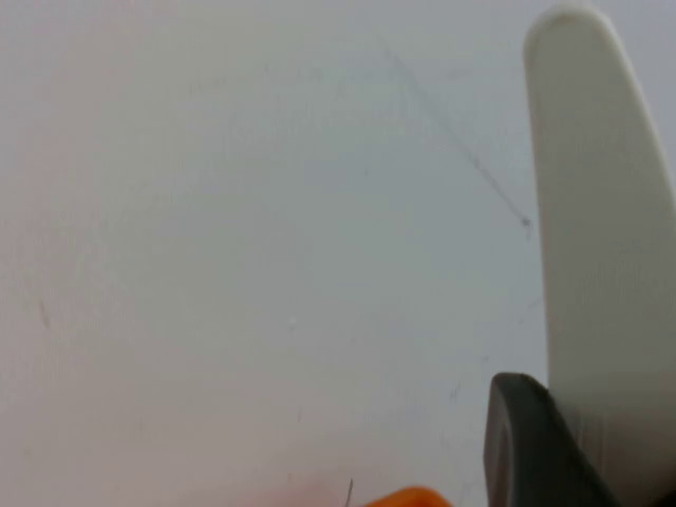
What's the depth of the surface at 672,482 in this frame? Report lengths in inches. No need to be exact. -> The depth is 4 in.
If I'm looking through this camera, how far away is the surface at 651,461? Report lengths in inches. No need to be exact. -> That's 4 in.
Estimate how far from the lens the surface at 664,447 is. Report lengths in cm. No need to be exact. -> It's about 10 cm away.
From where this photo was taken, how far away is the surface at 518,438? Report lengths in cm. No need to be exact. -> Around 9 cm.
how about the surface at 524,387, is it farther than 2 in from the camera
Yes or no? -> yes
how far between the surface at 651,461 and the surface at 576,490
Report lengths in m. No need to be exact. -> My estimate is 0.04 m.
